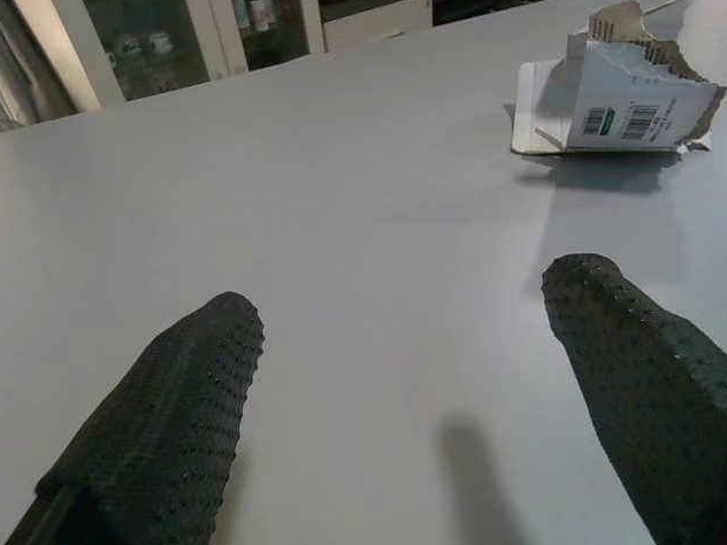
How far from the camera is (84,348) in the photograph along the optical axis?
19.8 centimetres

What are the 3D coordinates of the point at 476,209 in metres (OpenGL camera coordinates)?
(0.062, 0.034, -0.257)

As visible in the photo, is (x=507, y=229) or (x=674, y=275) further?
(x=507, y=229)

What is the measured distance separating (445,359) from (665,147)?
0.191 m

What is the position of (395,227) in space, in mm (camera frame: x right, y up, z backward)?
(17, 24, -250)

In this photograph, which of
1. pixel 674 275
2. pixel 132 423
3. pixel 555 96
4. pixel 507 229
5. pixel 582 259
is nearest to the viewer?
pixel 132 423

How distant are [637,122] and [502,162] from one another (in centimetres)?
7.9

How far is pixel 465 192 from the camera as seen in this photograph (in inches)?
10.76

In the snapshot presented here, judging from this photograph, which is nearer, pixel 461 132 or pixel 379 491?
pixel 379 491

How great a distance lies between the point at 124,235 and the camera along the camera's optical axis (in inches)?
10.80

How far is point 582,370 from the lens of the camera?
0.087 metres

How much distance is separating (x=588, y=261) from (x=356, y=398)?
0.317 feet

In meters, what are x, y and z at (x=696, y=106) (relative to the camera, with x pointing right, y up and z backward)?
(0.162, 0.081, -0.225)

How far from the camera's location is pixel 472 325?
0.601ft

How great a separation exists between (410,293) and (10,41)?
1.381 meters

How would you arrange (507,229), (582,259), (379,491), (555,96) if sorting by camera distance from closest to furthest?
(582,259) < (379,491) < (507,229) < (555,96)

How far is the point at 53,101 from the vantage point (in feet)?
3.899

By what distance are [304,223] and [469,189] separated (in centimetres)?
9.9

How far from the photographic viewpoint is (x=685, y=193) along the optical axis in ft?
0.820

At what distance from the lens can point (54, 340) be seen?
204 millimetres

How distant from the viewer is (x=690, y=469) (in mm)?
60

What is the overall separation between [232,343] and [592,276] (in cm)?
6.6

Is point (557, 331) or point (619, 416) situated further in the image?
point (557, 331)
